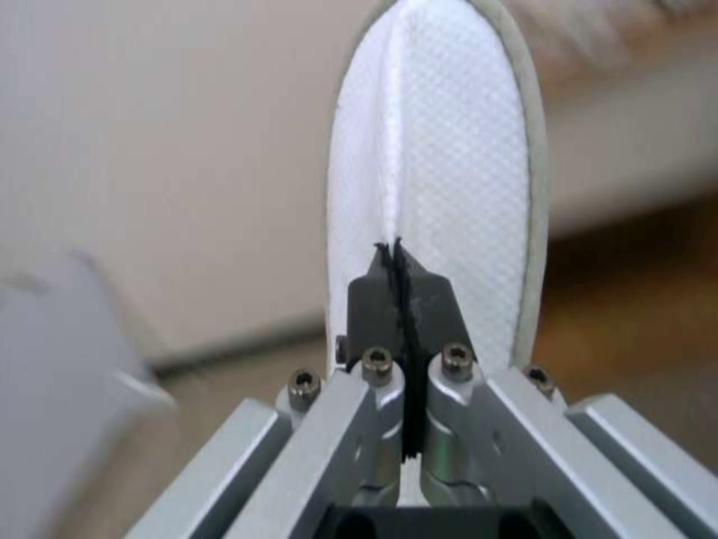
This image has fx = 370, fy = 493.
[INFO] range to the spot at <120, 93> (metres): 0.90
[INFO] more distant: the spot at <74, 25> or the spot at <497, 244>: spot at <74, 25>
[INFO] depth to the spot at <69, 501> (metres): 0.93
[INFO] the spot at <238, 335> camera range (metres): 1.15
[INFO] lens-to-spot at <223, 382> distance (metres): 1.06
